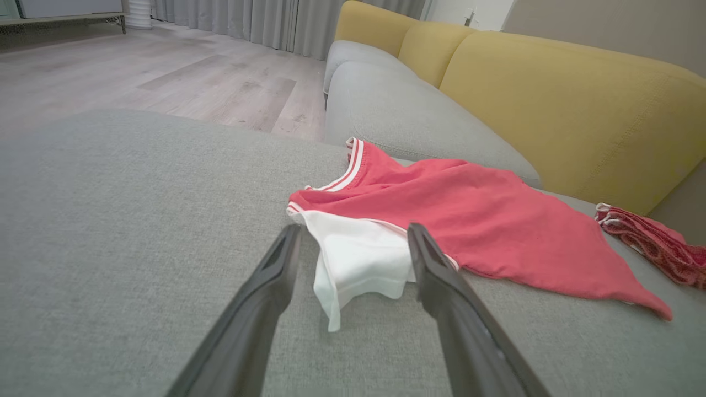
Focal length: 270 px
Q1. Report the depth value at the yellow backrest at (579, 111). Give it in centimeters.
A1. 69.5cm

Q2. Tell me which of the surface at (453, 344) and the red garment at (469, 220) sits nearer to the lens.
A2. the surface at (453, 344)

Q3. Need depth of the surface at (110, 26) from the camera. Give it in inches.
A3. 88.5in

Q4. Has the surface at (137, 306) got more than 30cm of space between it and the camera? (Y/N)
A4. N

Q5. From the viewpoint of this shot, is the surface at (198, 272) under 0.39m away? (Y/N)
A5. Y

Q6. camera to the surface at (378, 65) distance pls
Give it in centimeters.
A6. 141.2cm

